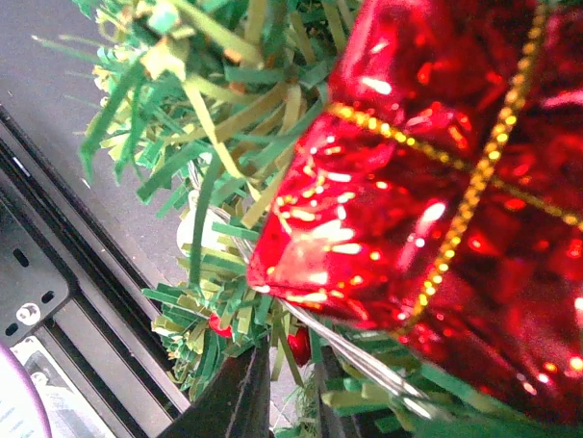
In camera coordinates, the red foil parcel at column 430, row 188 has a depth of 4.8 centimetres.
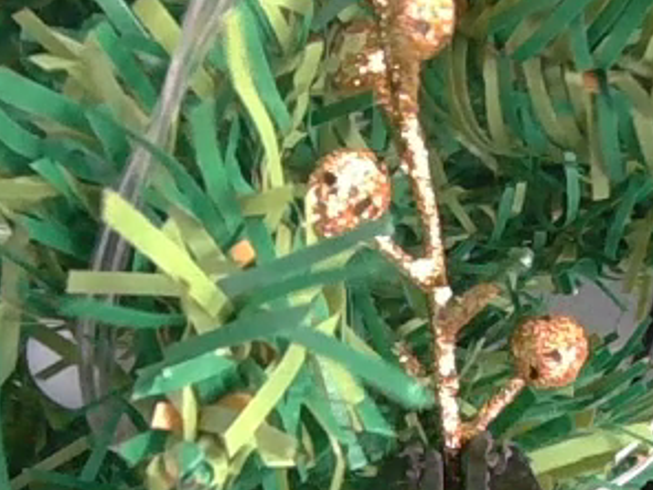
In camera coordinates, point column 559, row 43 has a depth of 8.2 centimetres.
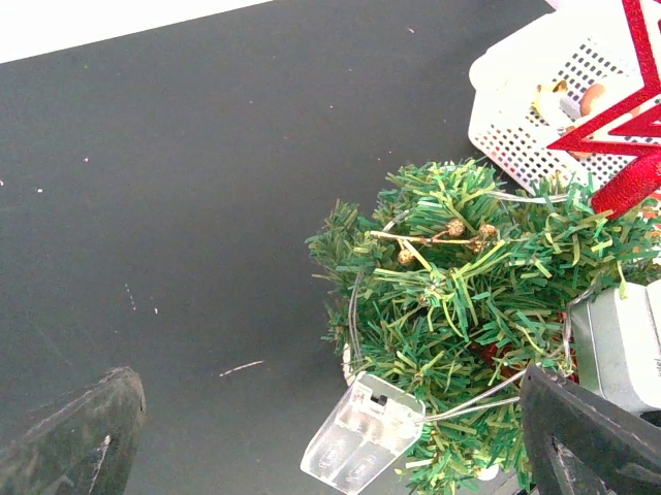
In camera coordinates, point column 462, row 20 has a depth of 68.5 centimetres.
